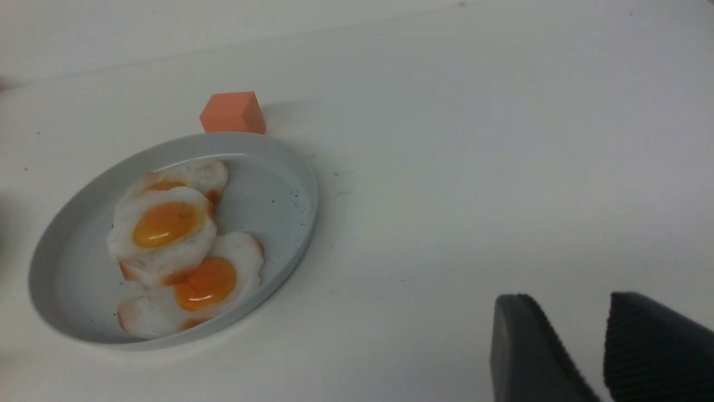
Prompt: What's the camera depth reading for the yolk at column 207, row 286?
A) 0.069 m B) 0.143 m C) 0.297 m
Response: C

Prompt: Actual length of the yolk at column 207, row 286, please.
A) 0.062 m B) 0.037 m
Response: B

